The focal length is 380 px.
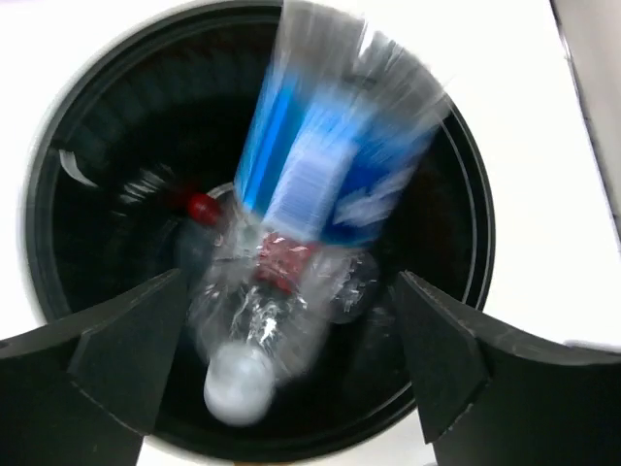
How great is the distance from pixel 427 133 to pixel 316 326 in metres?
0.167

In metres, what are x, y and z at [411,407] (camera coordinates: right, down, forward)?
(0.055, 0.087, 0.192)

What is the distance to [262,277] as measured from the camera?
0.322 metres

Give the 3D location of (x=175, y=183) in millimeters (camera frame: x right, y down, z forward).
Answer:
(-111, -46, 331)

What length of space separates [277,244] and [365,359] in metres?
0.117

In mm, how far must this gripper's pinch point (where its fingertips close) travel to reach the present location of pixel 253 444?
88

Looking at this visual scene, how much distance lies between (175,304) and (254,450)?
8.7 cm

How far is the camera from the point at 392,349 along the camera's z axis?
0.770ft

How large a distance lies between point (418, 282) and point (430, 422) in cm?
4.3

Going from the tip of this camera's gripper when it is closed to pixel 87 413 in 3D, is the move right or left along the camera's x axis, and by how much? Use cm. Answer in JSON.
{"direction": "left", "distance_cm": 4.3}

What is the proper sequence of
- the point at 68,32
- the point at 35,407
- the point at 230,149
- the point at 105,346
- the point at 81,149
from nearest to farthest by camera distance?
the point at 35,407 < the point at 105,346 < the point at 81,149 < the point at 230,149 < the point at 68,32

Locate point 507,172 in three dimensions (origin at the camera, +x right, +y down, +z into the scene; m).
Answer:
(0.280, -0.088, 0.517)

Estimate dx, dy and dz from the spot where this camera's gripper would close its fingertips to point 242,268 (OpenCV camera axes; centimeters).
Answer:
(-4.9, 1.1, 18.8)

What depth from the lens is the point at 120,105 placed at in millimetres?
206

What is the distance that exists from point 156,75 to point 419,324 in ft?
0.620

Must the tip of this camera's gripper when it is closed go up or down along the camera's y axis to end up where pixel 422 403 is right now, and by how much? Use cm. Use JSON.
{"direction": "down", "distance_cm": 3.5}

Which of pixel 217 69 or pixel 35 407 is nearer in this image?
pixel 35 407

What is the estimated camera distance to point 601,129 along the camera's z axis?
553 mm

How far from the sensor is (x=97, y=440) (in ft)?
0.288

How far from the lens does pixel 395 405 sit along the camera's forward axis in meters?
0.193

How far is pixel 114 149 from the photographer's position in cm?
22.5

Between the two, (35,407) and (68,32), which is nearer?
(35,407)

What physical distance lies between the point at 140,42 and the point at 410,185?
0.597 feet

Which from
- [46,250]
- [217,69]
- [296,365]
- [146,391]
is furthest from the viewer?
[296,365]

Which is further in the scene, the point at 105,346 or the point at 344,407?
the point at 344,407

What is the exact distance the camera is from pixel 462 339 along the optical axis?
3.41 inches

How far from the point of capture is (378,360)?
235 mm
